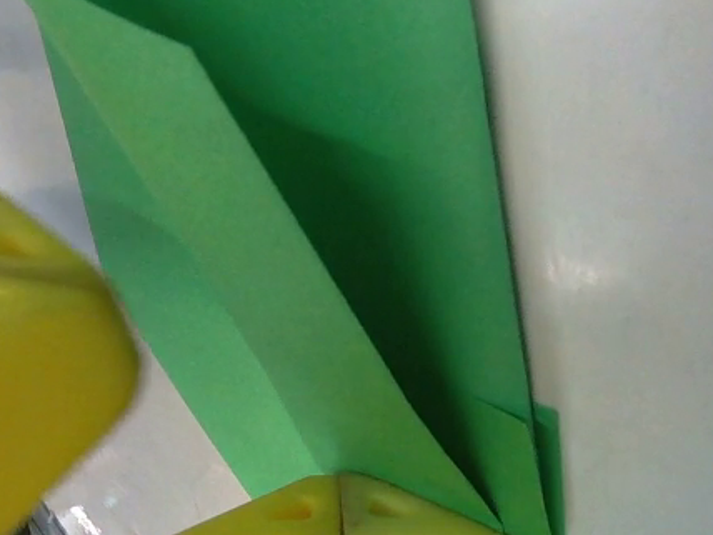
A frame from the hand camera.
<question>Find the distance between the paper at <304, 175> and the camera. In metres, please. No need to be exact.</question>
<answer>0.08 metres</answer>
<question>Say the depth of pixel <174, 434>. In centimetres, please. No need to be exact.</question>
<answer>14 centimetres</answer>
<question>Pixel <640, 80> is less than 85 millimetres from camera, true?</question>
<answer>Yes</answer>
